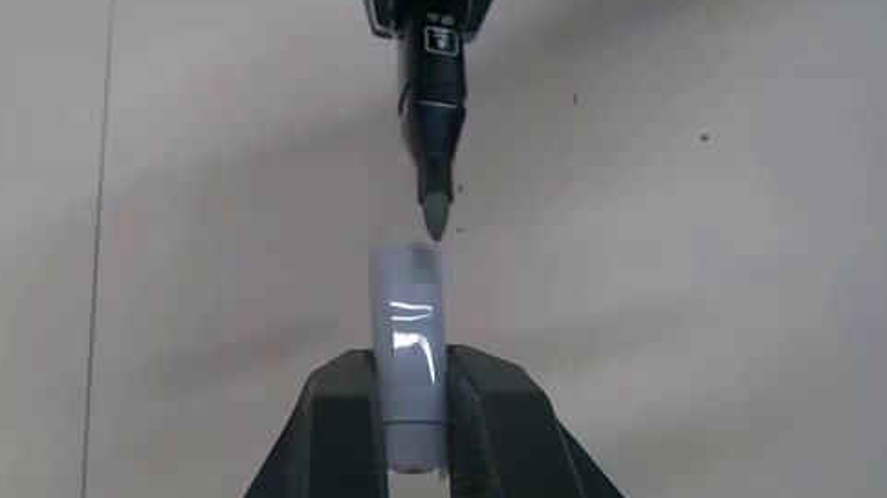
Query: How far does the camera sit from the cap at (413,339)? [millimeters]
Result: roughly 94 millimeters
